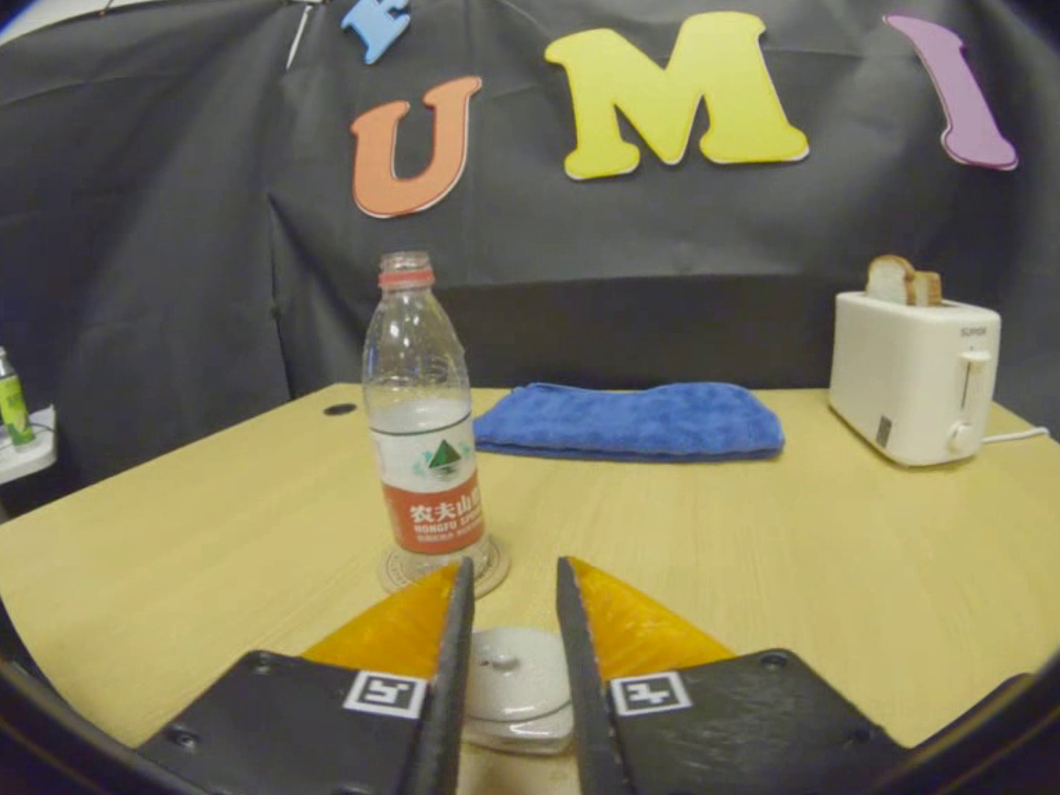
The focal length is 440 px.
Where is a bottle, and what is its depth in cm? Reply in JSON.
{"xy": [412, 357], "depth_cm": 19.9}
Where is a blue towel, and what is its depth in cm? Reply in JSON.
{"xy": [684, 422], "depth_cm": 43.0}
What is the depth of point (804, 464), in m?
0.340
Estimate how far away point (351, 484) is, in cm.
39.7
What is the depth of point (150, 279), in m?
0.680
